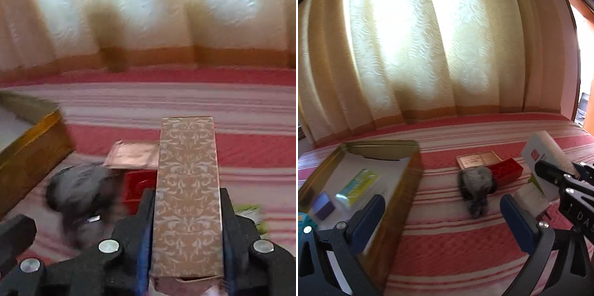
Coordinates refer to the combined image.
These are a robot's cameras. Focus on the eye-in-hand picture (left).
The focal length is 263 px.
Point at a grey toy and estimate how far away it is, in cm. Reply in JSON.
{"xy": [82, 197], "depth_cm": 15.5}
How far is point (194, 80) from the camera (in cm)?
38.9
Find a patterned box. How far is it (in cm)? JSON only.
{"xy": [187, 202], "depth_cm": 9.7}
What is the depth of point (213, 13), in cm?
36.9
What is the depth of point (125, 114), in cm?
32.5
